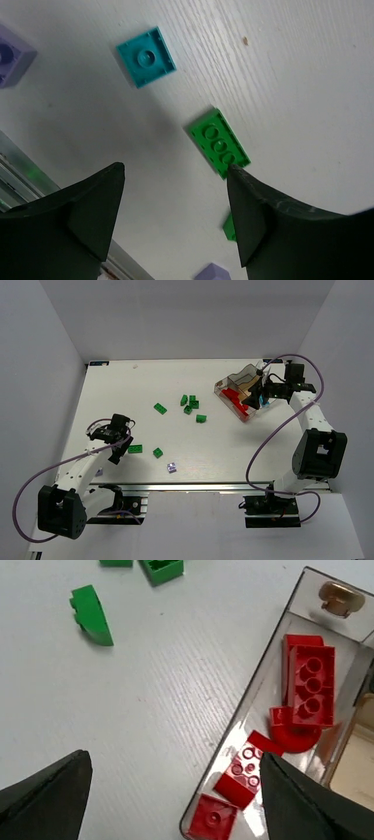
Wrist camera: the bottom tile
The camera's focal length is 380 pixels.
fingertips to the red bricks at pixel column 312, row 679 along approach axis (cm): 13.0
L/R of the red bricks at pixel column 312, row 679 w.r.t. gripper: right
